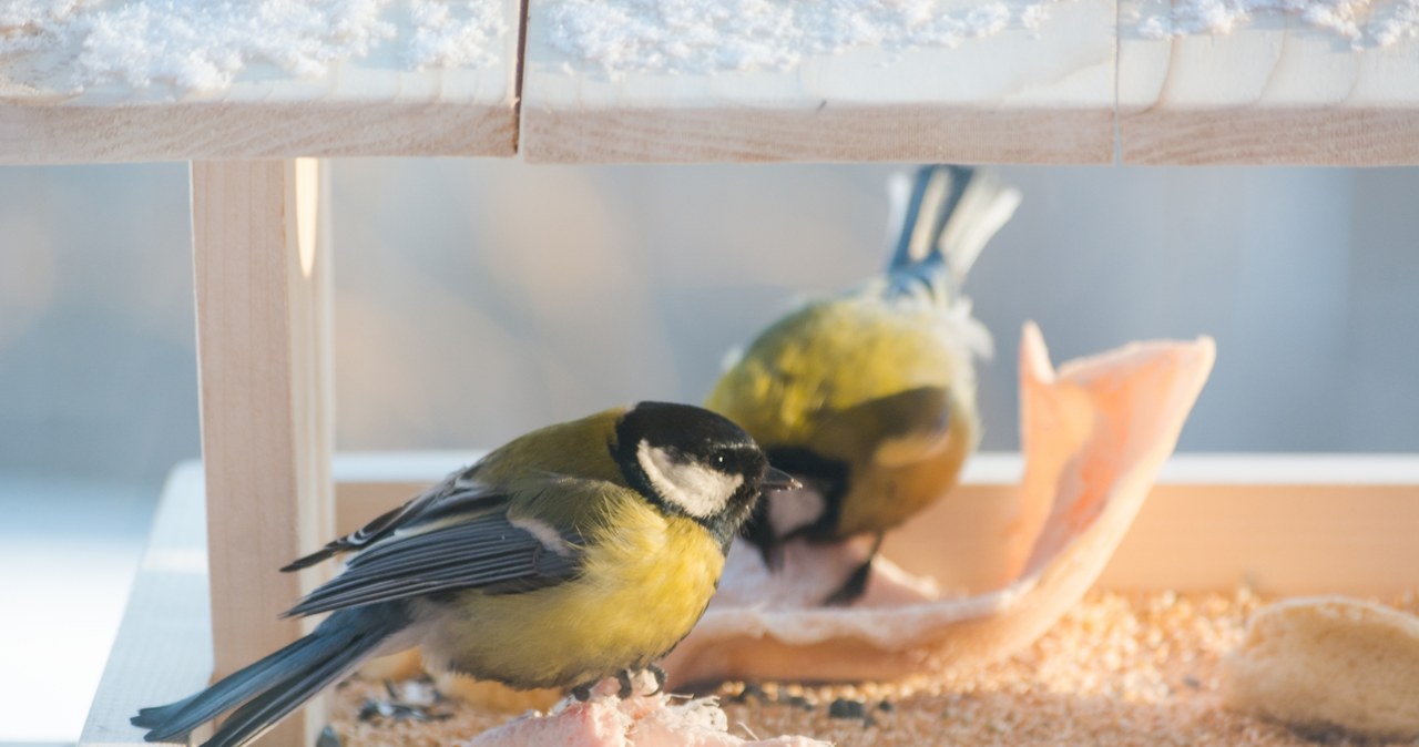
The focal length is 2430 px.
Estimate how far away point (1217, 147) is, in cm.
37.5
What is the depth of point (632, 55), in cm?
38.2
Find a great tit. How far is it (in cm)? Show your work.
Pixel: (871, 382)
Edges: (778, 565), (978, 174)
Size in pixels = √((978 − 778)² + (565 − 174)²) = 439 px
Actual size ≈ 9.5 cm
Depth = focal length × actual size ÷ size in pixels = 2430 × 9.5 ÷ 439 = 52.6 cm
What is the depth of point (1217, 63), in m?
0.379
